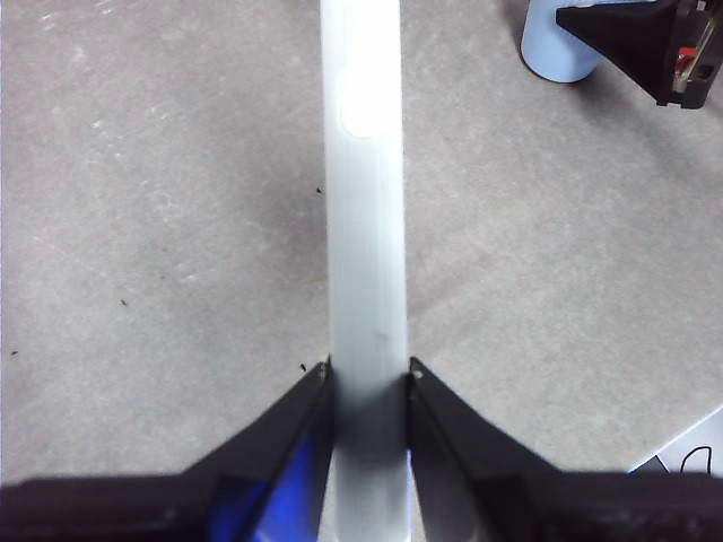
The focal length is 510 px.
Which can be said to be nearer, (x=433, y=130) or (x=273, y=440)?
(x=273, y=440)

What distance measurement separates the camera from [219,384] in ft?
1.054

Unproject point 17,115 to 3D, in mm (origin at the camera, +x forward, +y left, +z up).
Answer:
(375, 257, 114)

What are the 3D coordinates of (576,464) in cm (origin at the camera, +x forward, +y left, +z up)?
(30.9, -12.4, -11.6)

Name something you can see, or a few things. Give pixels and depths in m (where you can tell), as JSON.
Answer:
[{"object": "thin cable", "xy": [710, 451]}, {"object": "cup brush", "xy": [364, 227], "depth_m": 0.116}]

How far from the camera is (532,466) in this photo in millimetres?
80

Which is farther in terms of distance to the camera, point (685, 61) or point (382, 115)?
point (685, 61)

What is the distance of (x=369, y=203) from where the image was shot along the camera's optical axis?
115 mm

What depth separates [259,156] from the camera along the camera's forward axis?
365 mm

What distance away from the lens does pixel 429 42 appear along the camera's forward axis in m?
0.392

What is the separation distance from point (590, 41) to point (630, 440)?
24.6 cm

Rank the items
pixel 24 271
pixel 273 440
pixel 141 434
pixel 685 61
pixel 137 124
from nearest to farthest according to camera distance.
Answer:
pixel 273 440, pixel 685 61, pixel 141 434, pixel 24 271, pixel 137 124

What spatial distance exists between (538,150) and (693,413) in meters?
0.197

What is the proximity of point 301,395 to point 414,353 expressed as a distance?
8.86 inches

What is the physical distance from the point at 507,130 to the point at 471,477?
0.333m

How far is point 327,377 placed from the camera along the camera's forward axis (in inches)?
4.66

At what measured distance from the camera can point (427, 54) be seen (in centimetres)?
38.9

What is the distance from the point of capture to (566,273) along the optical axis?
1.119 feet
